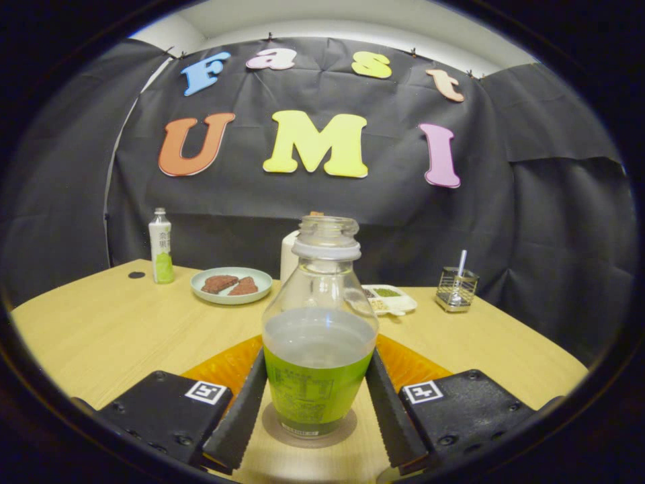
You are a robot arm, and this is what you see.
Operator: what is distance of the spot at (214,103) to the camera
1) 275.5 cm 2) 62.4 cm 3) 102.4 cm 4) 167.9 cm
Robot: 2)
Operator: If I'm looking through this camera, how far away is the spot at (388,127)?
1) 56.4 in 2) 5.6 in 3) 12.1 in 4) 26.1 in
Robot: 4)
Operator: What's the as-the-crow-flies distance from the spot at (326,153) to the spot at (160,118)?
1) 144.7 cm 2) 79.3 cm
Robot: 2)
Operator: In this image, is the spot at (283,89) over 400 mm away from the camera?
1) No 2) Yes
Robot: 2)
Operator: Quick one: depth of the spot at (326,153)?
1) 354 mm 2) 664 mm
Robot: 2)
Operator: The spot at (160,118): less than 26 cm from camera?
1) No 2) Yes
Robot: 1)
